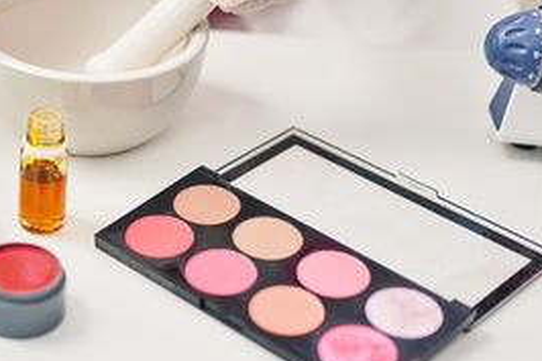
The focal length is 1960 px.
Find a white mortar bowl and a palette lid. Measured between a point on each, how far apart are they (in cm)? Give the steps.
White mortar bowl: pixel (62, 47), depth ≈ 94.4 cm
Palette lid: pixel (392, 219), depth ≈ 84.4 cm
Gap across the image ≈ 16.0 cm
Depth gap = 94.4 − 84.4 = 10.0 cm
Total distance = √(gap across the image² + depth gap²) = √(16.0² + 10.0²) = 18.9 cm
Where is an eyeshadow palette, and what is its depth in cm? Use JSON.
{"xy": [324, 262], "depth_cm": 81.1}
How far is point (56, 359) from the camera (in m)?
0.775
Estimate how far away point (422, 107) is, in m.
0.940
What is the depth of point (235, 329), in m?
0.786
